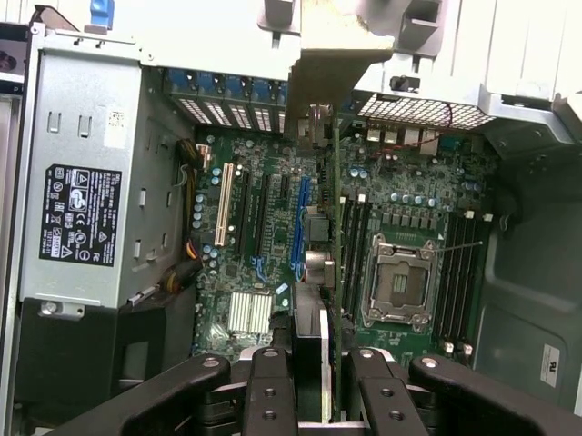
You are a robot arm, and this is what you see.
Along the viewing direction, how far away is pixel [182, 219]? 37.2 centimeters
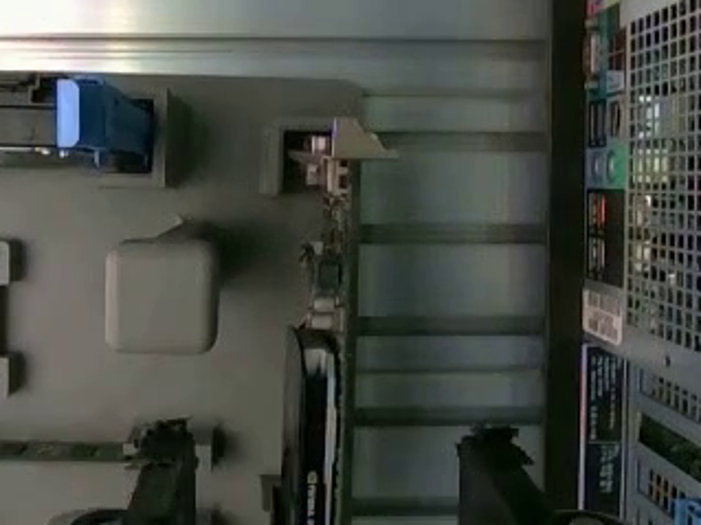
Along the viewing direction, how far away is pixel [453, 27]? 36.7 centimeters
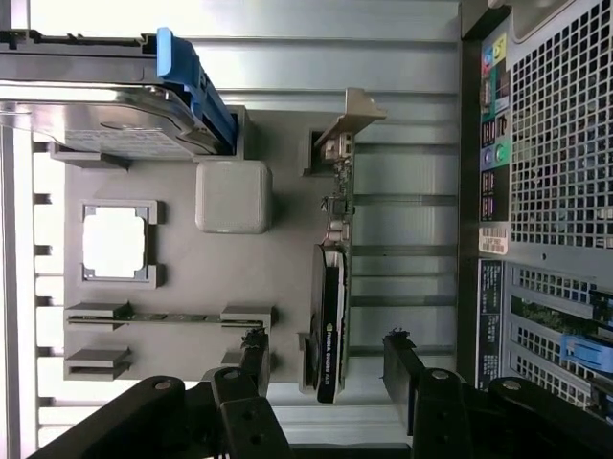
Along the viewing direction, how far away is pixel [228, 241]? 28.7 centimeters
